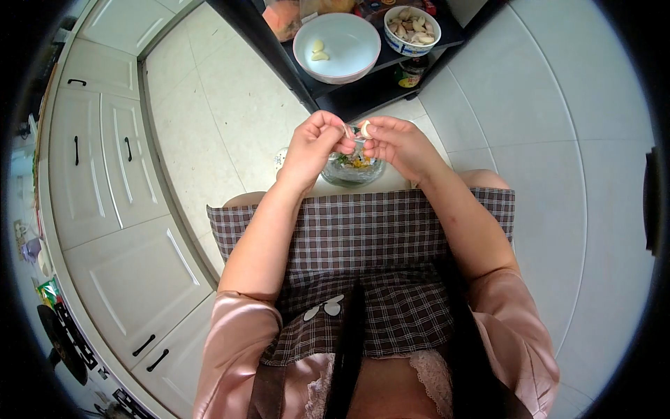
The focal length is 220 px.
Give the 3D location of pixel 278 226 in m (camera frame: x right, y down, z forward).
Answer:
(-0.076, 0.033, 0.282)

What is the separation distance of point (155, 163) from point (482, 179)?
143.0cm

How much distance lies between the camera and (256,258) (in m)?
0.28

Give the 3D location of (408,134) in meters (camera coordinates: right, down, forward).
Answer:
(0.100, -0.091, 0.268)

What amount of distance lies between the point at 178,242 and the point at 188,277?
0.585 ft

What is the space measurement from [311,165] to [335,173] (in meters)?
0.45

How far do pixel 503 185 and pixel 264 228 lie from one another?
0.41m

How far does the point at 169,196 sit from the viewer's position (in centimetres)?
87.4

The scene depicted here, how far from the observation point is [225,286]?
28.7cm

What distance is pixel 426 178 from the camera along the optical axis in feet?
0.92

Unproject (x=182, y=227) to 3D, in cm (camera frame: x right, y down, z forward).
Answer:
(-77.1, 13.0, 88.2)

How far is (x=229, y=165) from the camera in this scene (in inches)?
32.78

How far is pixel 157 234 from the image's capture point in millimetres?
774

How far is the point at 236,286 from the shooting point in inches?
11.12

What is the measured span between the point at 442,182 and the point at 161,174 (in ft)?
4.13

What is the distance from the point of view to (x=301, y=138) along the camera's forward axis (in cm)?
27.2

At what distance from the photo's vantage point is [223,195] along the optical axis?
85.5 centimetres

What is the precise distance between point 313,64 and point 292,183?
0.21m
